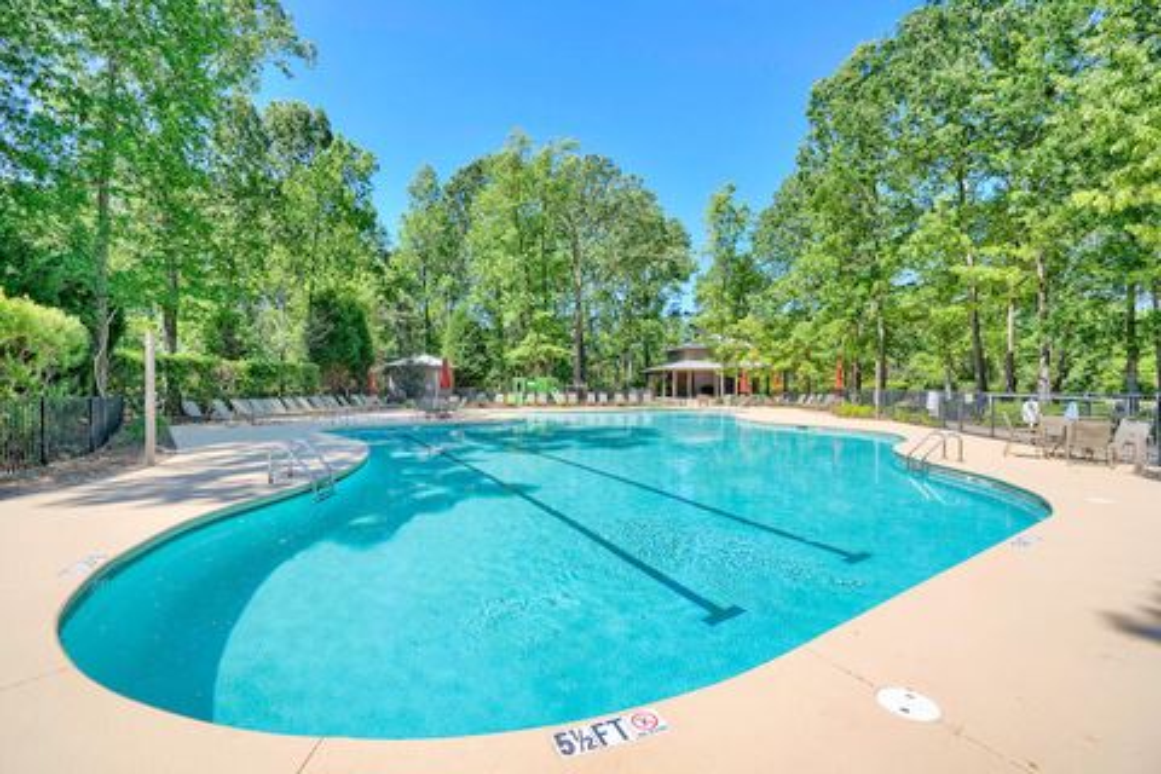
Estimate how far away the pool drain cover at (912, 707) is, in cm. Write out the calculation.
Edge pixels: (876, 693), (942, 715)
Real span ≈ 31.8 cm
Span in pixels = √((942 − 876)² + (715 − 693)²) = 70 px
Focal length ≈ 520 px
Distance = focal length × real span / span in pixels = 520 × 31.8 / 70 = 236.2 cm
